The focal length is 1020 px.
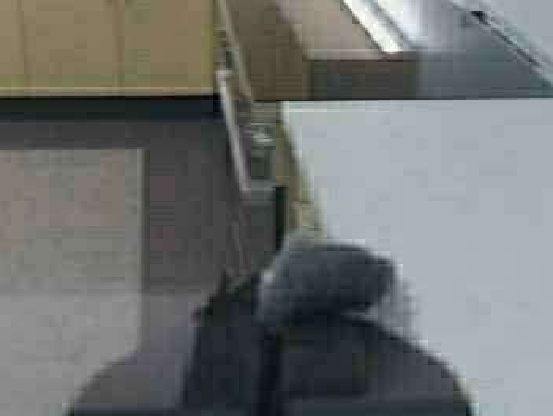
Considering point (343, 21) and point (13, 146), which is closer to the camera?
point (343, 21)

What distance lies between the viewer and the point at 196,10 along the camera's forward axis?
3706mm

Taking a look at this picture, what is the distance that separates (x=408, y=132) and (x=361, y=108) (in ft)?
0.42

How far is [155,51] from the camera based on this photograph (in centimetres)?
375.3

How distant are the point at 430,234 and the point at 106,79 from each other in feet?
8.80

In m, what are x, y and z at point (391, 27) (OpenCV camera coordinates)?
(0.249, -0.393, 2.222)

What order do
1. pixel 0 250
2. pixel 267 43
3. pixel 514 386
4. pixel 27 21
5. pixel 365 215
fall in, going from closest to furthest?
pixel 514 386, pixel 365 215, pixel 267 43, pixel 0 250, pixel 27 21

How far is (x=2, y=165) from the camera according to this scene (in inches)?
134.31

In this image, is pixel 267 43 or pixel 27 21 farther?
pixel 27 21

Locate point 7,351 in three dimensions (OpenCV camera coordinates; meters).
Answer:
(-0.631, 0.338, 2.414)

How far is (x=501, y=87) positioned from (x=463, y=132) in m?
0.28

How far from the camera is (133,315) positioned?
2558 mm

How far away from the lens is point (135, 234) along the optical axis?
2.97 metres

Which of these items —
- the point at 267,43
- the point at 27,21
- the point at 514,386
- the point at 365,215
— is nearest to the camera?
the point at 514,386

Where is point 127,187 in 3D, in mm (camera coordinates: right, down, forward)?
(-473, -66, 3271)

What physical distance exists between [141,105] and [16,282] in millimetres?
1296

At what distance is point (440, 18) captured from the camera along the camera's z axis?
2298 millimetres

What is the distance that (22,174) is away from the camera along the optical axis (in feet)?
10.97

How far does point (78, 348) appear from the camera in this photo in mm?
2420

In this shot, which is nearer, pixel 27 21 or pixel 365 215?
pixel 365 215

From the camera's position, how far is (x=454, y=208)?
53.38 inches

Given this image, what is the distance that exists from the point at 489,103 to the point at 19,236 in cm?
165.4

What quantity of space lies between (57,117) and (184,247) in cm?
117.0
